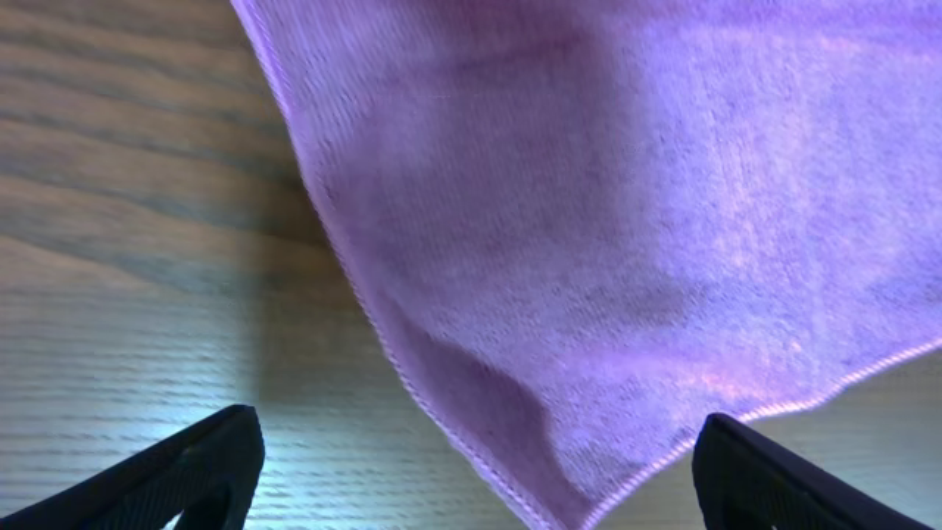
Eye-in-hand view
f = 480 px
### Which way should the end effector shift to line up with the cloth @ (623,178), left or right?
right

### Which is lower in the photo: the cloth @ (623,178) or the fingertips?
the fingertips

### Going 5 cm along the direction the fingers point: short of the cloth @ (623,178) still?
yes

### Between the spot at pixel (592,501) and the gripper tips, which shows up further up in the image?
the gripper tips

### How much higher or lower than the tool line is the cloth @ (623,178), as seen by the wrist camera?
up by 2.6 cm

